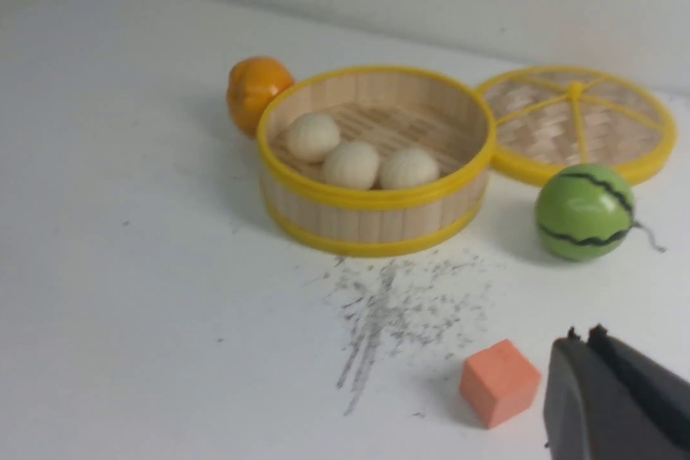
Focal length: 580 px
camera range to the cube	365mm
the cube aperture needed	48mm
